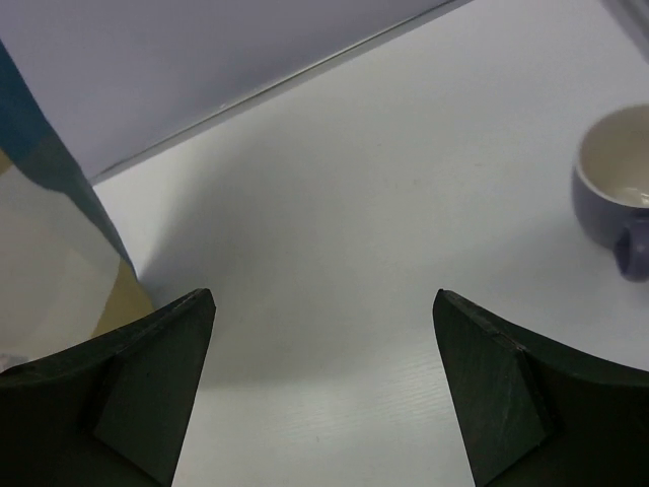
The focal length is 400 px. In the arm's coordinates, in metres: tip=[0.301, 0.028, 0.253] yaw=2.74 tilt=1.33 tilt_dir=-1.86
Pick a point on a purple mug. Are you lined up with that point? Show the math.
Purple mug: at (611, 167)
Spot straight below the gripper: (445, 377)
Error right in the image ≈ 0.159 m
Error up in the image ≈ 0.147 m
Image right, in the arm's axes = (cos(yaw), sin(yaw)) = (cos(2.74), sin(2.74)) = (-0.920, 0.391)
Image up, in the arm's axes = (-sin(yaw), cos(yaw)) = (-0.391, -0.920)
Move = error right * image right + error up * image up = 0.159 * (-0.920, 0.391) + 0.147 * (-0.391, -0.920) = (-0.204, -0.073) m
Goal = tip + move = (0.301, 0.028) + (-0.204, -0.073) = (0.097, -0.045) m
Distance to move = sqrt((-0.204)^2 + (-0.073)^2) = 0.217 m
Lined up (within 0.02 m)? 0.217 >= 0.02, so no
